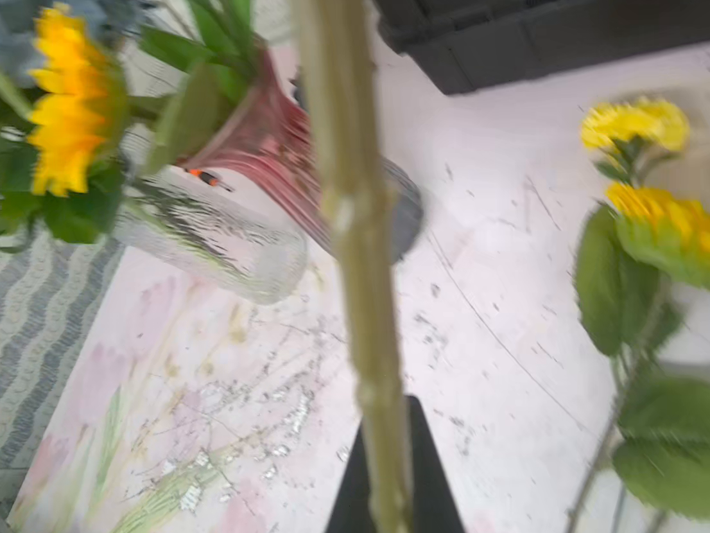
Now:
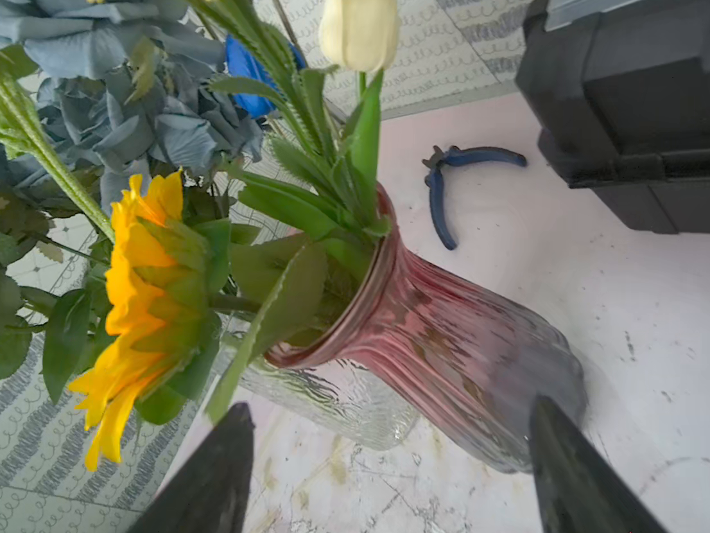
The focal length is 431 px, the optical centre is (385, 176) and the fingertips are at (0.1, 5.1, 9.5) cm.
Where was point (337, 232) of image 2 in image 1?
[223, 59]
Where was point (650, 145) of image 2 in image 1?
[443, 10]
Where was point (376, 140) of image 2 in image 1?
out of view
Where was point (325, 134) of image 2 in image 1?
out of view
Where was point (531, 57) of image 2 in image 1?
out of view
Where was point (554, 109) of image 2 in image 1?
out of view
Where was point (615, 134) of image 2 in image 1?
[423, 6]
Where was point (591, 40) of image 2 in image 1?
out of view
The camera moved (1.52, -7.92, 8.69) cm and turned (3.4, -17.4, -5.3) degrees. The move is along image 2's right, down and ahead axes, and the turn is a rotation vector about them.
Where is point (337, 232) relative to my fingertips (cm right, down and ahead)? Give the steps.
Match in image 1: (223, 59)
Lens distortion: small, but non-square pixels can throw off triangulation
Depth by eye ≈ 21.0 cm
Right of the camera = (x − centre x) × depth ÷ focal length = (337 − 385) × 21.0 ÷ 431 = -2.3 cm
Down from the camera = (y − centre y) × depth ÷ focal length = (232 − 176) × 21.0 ÷ 431 = 2.7 cm
From the fingertips = (right, down, depth) − fingertips = (-2.3, 2.7, 21.0) − (0.1, 5.1, 9.5) = (-2.4, -2.4, 11.5) cm
Between the fingers? no
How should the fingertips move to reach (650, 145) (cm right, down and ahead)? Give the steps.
Match in image 1: (443, 10)
Lens distortion: small, but non-square pixels can throw off triangulation
Depth by eye ≈ 23.9 cm
Right of the camera = (x − centre x) × depth ÷ focal length = (650 − 385) × 23.9 ÷ 431 = 14.7 cm
Down from the camera = (y − centre y) × depth ÷ focal length = (145 − 176) × 23.9 ÷ 431 = -1.7 cm
From the fingertips = (right, down, depth) − fingertips = (14.7, -1.7, 23.9) − (0.1, 5.1, 9.5) = (14.6, -6.8, 14.4) cm
Between the fingers? no
